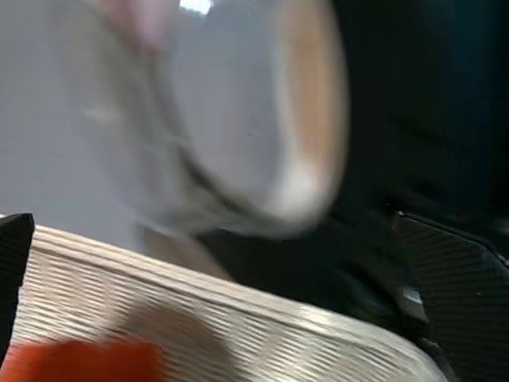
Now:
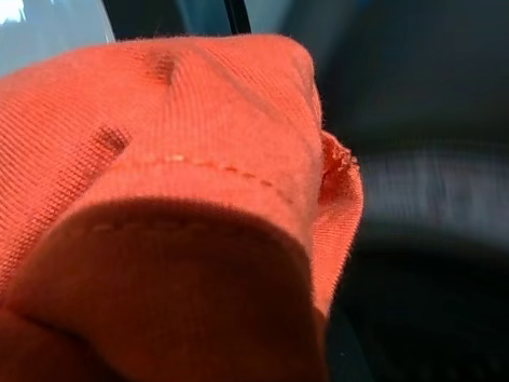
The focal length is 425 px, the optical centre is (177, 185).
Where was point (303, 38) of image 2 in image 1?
out of view
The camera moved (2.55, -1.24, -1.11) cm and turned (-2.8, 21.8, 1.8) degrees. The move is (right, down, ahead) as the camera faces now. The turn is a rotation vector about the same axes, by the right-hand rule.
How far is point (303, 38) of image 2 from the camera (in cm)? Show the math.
Same point in image 1: out of view, so can't triangulate
Depth by eye ≈ 21.5 cm
